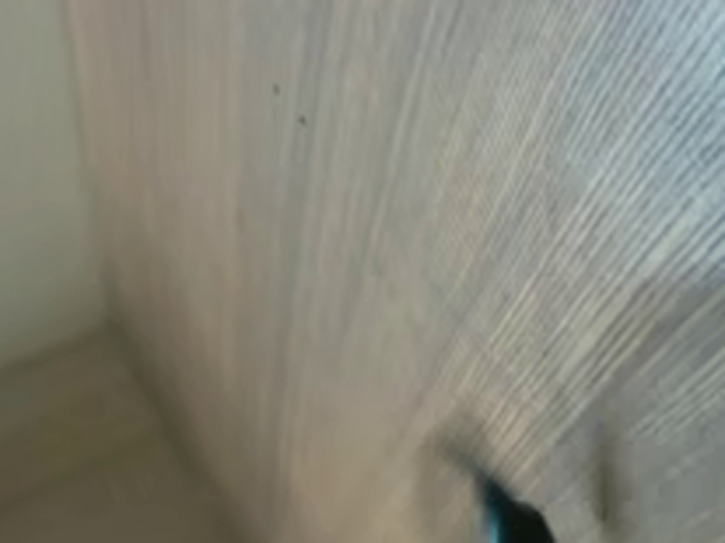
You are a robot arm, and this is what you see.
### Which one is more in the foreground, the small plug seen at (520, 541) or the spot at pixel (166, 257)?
the small plug seen at (520, 541)

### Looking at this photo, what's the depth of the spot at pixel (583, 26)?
26.4 cm

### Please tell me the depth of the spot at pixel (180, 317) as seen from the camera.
80.9 cm

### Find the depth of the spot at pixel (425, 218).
38.5 cm

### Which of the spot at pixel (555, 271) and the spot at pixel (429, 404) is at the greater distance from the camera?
the spot at pixel (429, 404)

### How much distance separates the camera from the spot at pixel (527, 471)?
39.8 cm

